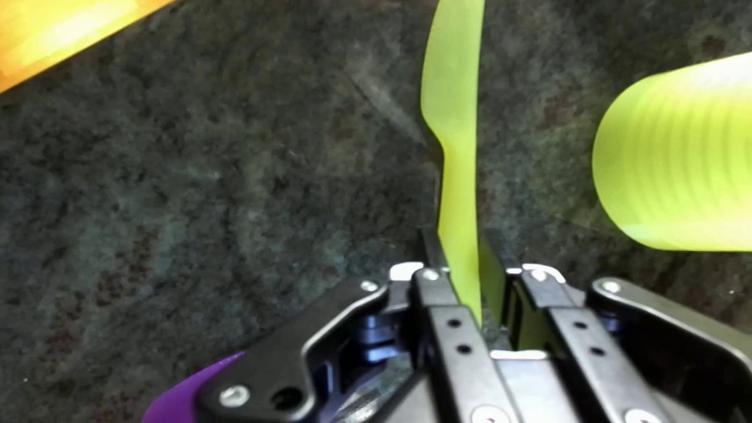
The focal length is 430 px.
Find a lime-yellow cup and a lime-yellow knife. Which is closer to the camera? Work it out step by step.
Lime-yellow cup: at (672, 150), depth ≈ 14.6 cm
Lime-yellow knife: at (453, 49), depth ≈ 17.1 cm
Comparison: 14.6 < 17.1
Closer: lime-yellow cup
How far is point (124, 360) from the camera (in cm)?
16.2
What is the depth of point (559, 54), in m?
0.179
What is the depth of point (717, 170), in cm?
13.2
